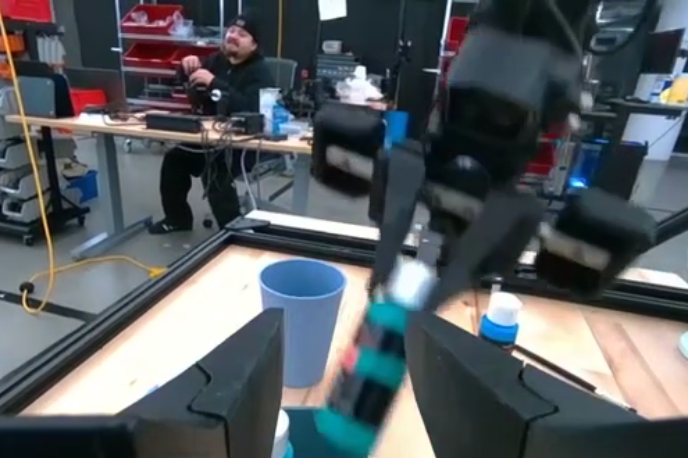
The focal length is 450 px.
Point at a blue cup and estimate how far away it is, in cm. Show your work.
Location: (300, 283)
Endpoints: (302, 260), (302, 386)
Size in pixels = 386 - 260 = 126 px
Physical size ≈ 12.2 cm
Distance = focal length * physical size / size in pixels = 450 * 12.2 / 126 = 43.6 cm
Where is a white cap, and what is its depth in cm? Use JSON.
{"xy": [505, 306], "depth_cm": 40.4}
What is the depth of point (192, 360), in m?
0.463
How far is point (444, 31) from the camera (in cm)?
409.8
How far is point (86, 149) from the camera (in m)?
3.357
